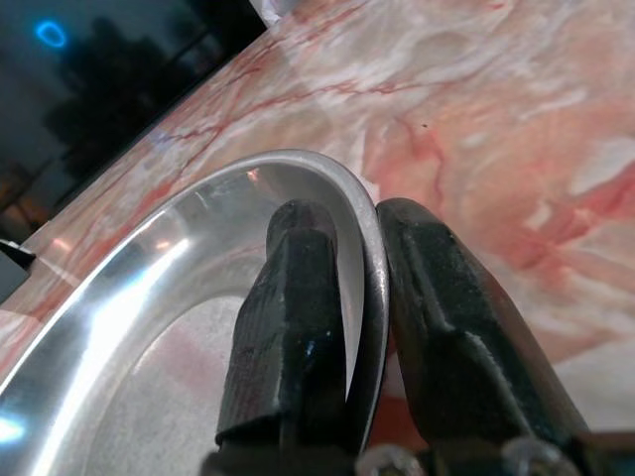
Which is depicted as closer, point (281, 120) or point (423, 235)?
point (423, 235)

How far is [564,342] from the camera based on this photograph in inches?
4.54

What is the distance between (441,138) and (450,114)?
0.021m

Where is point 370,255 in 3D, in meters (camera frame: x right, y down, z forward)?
(0.012, 0.005, 0.091)

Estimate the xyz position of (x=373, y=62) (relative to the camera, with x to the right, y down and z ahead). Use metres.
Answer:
(0.050, -0.151, 0.355)

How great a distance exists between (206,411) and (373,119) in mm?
211

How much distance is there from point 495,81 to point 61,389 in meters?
0.282

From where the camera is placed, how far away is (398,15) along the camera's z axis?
0.410 metres

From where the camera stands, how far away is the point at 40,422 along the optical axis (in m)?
0.188

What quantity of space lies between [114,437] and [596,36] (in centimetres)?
29.9

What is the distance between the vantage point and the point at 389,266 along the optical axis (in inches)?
3.27

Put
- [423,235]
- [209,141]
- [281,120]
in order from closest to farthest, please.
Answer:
[423,235]
[281,120]
[209,141]

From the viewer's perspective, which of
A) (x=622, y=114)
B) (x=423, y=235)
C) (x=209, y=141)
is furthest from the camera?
(x=209, y=141)

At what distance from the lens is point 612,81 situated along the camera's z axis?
17.8cm

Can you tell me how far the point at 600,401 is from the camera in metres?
0.101

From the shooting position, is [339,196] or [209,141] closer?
[339,196]

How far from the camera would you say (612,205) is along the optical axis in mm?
137

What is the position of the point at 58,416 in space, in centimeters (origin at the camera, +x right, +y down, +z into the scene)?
(-12.3, 8.7, 19.0)

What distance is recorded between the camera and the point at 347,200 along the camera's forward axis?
4.65 inches

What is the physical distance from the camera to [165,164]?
548 mm

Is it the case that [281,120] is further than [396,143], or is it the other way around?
[281,120]

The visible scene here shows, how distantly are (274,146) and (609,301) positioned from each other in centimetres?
28.4

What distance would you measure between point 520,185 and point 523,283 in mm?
49
